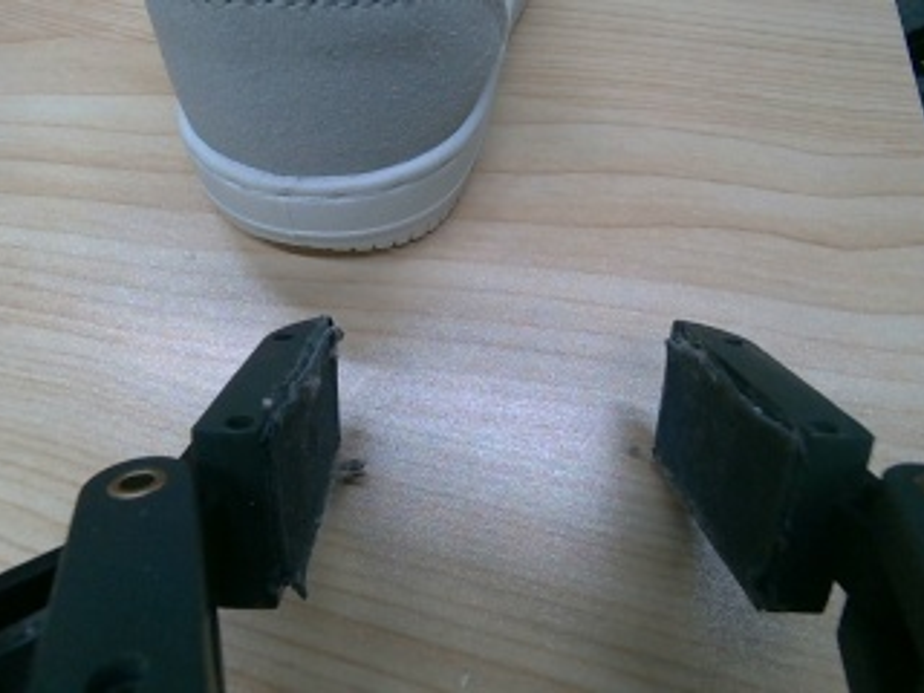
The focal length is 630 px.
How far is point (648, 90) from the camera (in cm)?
15.2
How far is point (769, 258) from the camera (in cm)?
12.7
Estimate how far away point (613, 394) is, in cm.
11.2
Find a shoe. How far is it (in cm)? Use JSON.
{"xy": [333, 90], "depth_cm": 9.5}
